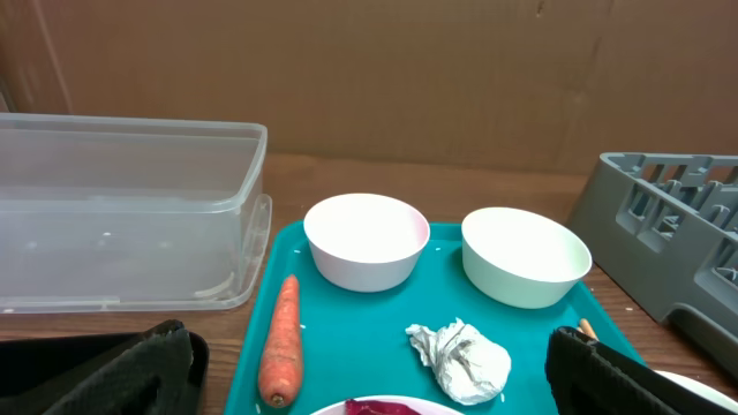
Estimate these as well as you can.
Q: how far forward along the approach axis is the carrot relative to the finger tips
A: 0.122 m.
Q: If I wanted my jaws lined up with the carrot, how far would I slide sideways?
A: Left 0.062 m.
